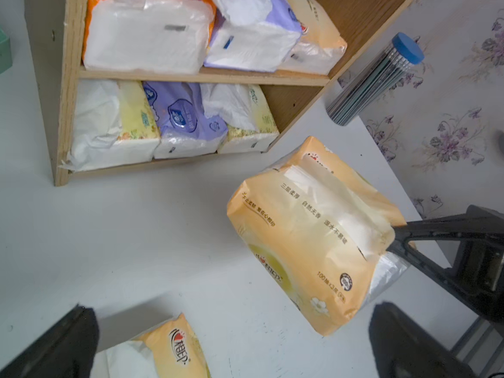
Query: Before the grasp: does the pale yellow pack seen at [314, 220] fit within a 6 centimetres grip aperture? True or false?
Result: False.
